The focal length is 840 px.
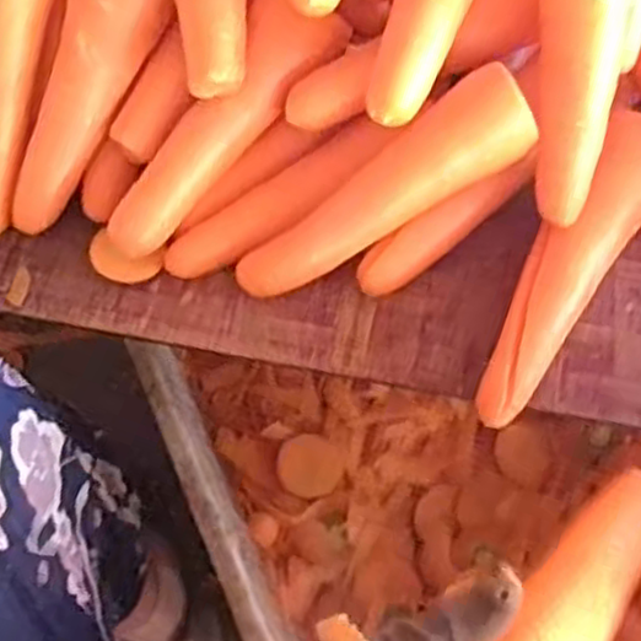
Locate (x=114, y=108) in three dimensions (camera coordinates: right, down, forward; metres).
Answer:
(-0.124, -0.129, 0.517)

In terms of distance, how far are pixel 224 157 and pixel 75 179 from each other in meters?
0.095

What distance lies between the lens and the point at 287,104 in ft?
1.638

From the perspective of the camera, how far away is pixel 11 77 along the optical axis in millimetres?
513

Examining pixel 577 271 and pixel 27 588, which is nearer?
pixel 27 588

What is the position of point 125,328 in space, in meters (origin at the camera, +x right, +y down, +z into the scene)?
(-0.117, 0.004, 0.520)

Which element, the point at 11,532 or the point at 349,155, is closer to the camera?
the point at 11,532

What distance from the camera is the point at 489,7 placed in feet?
1.660

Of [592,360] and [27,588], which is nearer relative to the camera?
[27,588]

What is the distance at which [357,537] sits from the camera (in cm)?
66.8

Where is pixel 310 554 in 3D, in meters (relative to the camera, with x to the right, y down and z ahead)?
(-0.007, 0.181, 0.663)

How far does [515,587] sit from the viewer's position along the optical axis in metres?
0.333

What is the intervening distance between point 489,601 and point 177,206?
29.2 cm

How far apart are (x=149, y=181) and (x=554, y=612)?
0.323 meters

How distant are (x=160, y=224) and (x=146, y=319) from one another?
0.060 meters

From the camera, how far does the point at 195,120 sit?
49.8 centimetres

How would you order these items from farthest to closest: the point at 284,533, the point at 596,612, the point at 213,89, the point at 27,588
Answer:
1. the point at 284,533
2. the point at 213,89
3. the point at 27,588
4. the point at 596,612

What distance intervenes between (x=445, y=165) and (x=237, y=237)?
138 millimetres

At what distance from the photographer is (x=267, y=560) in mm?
651

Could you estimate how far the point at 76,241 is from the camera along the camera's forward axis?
0.544m

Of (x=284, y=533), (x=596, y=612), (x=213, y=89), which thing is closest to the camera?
(x=596, y=612)

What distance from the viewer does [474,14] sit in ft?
1.648

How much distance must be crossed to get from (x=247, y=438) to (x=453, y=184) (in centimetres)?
31.5
